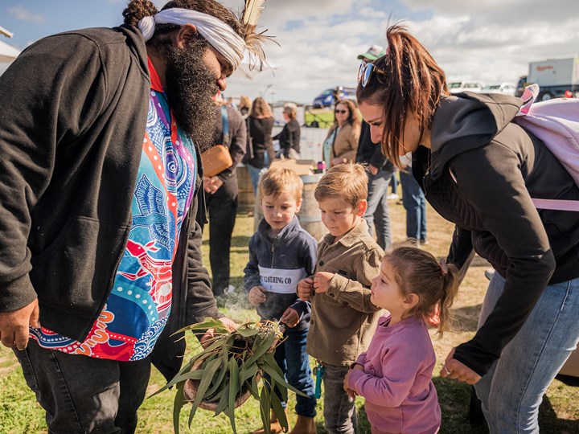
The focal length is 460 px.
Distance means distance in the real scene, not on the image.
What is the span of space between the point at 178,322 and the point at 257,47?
1.31 meters

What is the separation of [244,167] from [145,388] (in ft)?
23.6

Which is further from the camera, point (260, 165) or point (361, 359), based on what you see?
point (260, 165)

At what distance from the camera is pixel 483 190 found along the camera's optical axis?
4.44 ft

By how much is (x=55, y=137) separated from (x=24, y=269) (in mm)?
378

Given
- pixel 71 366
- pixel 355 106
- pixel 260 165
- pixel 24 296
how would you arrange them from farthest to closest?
pixel 260 165, pixel 355 106, pixel 71 366, pixel 24 296

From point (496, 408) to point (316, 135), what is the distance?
12721 millimetres

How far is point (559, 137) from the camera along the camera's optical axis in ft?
5.18

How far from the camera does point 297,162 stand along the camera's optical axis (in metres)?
5.87

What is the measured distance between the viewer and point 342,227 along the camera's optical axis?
7.71 feet

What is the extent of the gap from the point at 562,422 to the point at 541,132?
2.15m

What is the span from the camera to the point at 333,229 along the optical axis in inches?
93.4

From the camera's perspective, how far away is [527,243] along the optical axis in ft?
4.51

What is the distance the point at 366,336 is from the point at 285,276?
1.91 feet

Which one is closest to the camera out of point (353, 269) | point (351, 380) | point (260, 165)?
point (351, 380)

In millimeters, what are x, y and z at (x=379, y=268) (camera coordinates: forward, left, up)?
(2090, -408, -234)

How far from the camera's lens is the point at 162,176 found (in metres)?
1.67

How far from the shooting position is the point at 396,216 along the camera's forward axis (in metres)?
9.05

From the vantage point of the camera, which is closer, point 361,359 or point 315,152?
point 361,359

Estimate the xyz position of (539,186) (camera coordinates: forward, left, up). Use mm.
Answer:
(1533, -825, 102)

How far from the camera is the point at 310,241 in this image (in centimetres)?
268

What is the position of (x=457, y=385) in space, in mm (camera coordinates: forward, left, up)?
(3236, -1170, -1176)
